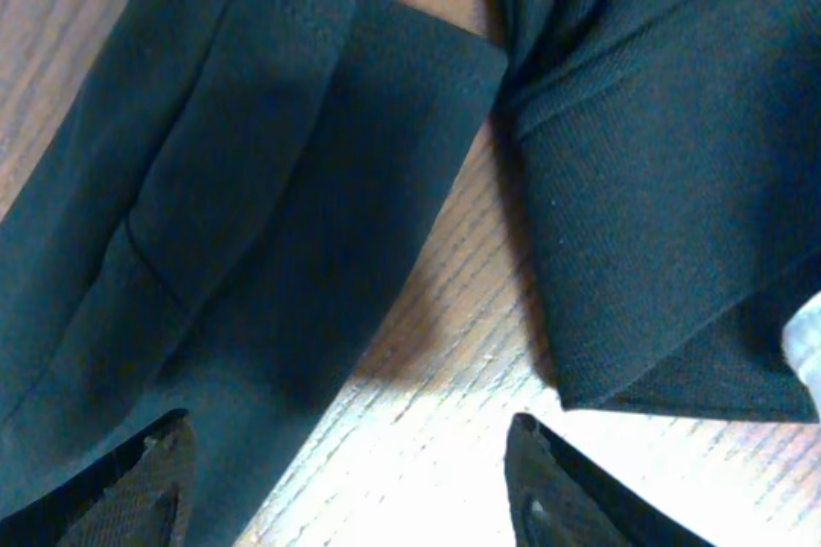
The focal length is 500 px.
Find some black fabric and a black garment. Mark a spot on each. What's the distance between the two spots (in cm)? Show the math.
Black fabric: pixel (671, 105), depth ≈ 10.3 cm
Black garment: pixel (184, 281), depth ≈ 12.1 cm
Offset across the image ≈ 11.5 cm
Depth offset = 12.1 − 10.3 = 1.8 cm
Distance = √(offset across the image² + depth offset²) = √(11.5² + 1.8²) = 11.6 cm
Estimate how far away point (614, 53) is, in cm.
9.8
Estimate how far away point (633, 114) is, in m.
0.10
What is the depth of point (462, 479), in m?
0.13
